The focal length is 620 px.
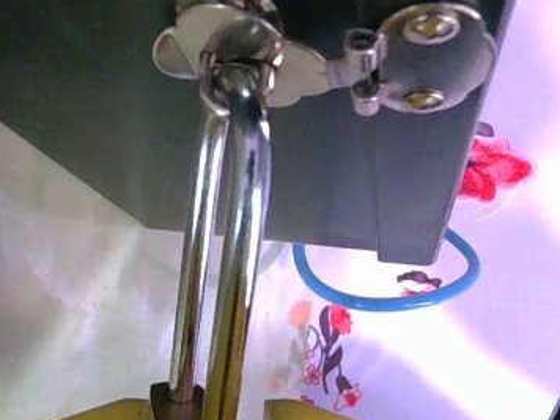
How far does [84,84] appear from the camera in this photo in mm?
96

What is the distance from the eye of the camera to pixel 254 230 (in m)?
0.069

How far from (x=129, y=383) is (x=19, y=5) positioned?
140mm

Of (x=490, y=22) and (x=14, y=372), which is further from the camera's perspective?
(x=14, y=372)

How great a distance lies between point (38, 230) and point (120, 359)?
63mm

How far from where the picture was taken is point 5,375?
0.407 ft

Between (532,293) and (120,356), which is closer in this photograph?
(120,356)

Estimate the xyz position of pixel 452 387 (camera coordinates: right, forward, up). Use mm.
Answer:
(164, 626, -172)

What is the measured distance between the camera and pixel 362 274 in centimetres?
65.6

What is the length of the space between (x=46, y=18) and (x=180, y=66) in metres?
0.019

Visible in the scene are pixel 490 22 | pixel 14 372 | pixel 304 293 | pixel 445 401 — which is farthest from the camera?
pixel 445 401

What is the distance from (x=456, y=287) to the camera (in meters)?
0.406

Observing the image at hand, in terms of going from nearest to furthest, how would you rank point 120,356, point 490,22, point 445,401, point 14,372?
1. point 490,22
2. point 14,372
3. point 120,356
4. point 445,401

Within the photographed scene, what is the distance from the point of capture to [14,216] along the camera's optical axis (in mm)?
123

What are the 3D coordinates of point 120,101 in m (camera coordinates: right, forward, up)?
(-0.027, 0.102, 0.018)

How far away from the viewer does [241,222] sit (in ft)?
0.225

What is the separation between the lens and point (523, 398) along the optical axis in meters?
0.615

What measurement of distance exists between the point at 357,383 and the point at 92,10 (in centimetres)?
60.6

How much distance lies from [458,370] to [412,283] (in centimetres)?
9.2

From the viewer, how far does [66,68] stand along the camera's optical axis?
91mm

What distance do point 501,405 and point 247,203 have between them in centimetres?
61.5

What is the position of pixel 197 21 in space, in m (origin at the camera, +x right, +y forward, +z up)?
(-0.009, 0.069, 0.021)

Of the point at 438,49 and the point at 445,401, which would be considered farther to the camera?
the point at 445,401
